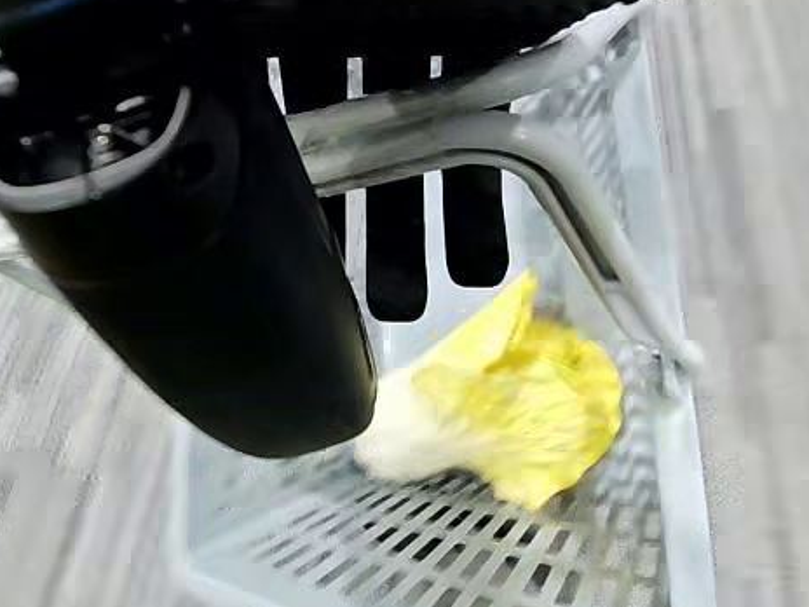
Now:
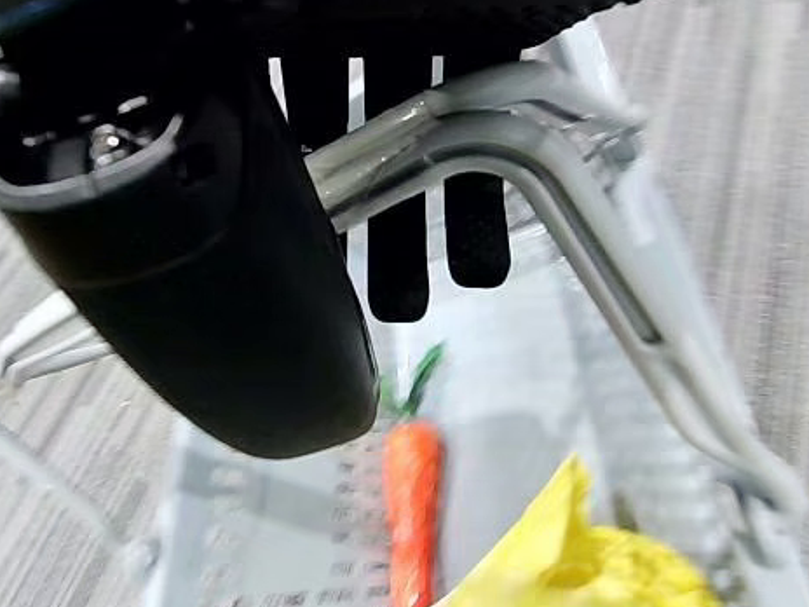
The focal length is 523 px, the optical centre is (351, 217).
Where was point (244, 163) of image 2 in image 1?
on the gripper
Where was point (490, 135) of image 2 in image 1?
moved
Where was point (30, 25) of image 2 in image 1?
on the gripper
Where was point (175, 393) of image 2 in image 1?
on the gripper
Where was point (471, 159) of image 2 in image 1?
on the gripper
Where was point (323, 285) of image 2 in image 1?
on the gripper
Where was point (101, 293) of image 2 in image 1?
on the gripper
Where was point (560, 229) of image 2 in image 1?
on the gripper
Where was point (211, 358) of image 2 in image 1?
on the gripper
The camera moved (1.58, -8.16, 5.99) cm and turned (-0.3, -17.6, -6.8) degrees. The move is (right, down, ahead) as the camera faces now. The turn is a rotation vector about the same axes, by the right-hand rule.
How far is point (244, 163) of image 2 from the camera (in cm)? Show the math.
Same point in image 1: it moves with the camera, so can't triangulate
Estimated depth ≈ 5.6 cm
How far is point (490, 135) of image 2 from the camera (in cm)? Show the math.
Same point in image 1: it moved, so can't triangulate
Estimated depth ≈ 8.6 cm
